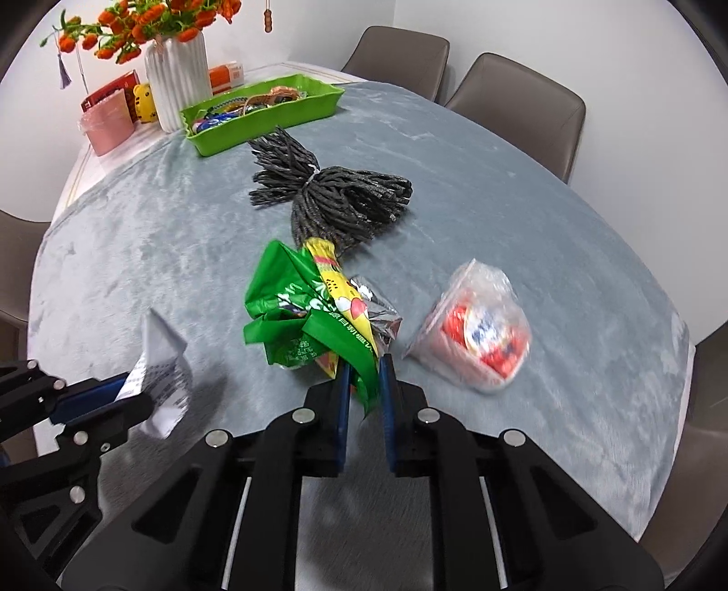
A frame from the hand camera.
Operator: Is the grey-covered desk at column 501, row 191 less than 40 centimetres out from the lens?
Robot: yes
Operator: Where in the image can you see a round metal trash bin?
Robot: can't see any round metal trash bin
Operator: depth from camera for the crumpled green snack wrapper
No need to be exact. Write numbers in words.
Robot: twelve centimetres
